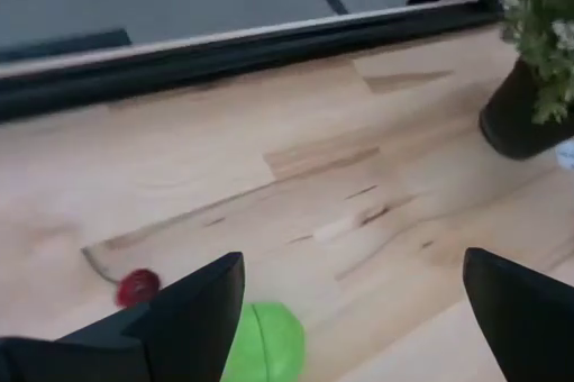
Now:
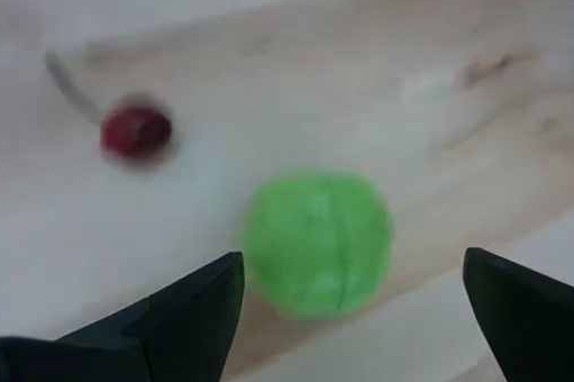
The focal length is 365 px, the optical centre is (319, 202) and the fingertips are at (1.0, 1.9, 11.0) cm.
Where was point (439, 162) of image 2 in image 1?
[342, 284]
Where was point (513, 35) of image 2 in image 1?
[390, 188]
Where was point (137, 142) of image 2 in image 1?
[138, 292]
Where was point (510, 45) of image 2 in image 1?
[389, 195]
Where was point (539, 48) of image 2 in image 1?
[411, 194]
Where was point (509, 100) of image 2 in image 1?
[391, 232]
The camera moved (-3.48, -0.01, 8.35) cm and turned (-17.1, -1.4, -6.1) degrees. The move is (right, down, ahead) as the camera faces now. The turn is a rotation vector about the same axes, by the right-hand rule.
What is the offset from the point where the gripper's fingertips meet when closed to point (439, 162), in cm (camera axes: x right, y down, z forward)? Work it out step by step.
Same point in image 1: (342, 284)
Lens distortion: small
With the camera's turn undone = (342, 284) rotated by (17.1, 1.4, 6.1) degrees = (347, 176)
Disparity in x = 347 - 439 = -92 px
Pixels from centre = 347 - 319 = 28 px
Depth = (focal length · move right - pixels from centre · move ahead) / disparity = (365 · (-3.48) - 28 · 8.35) / (-92) = (-1270.2 - 233.8) / (-92) = -1504 / (-92) = 16.3 cm
Right of the camera = (x - centre x) · depth / focal length = (439 - 319) · 16.3 / 365 = 5.4 cm
Down from the camera = (y - centre y) · depth / focal length = (162 - 202) · 16.3 / 365 = -1.8 cm
Offset = (right, down, depth) - fingertips = (5.4, -1.8, 16.3) - (1.0, 1.9, 11.0) = (4.4, -3.7, 5.3) cm
Would closing now pinch that exact spot? no
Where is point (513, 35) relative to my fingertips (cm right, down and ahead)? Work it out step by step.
Same point in image 1: (390, 188)
Lens distortion: small
With the camera's turn undone = (390, 188) rotated by (17.1, 1.4, 6.1) degrees = (411, 83)
Disparity in x = 411 - 513 = -102 px
Pixels from centre = 411 - 319 = 92 px
Depth = (focal length · move right - pixels from centre · move ahead) / disparity = (365 · (-3.48) - 92 · 8.35) / (-102) = (-1270.2 - 768.2) / (-102) = -2038.4 / (-102) = 20.0 cm
Right of the camera ≈ 10.8 cm
Down from the camera ≈ -9.3 cm
Offset = (right, down, depth) - fingertips = (10.8, -9.3, 20.0) - (1.0, 1.9, 11.0) = (9.8, -11.2, 9.0) cm
Would closing now pinch that exact spot? no
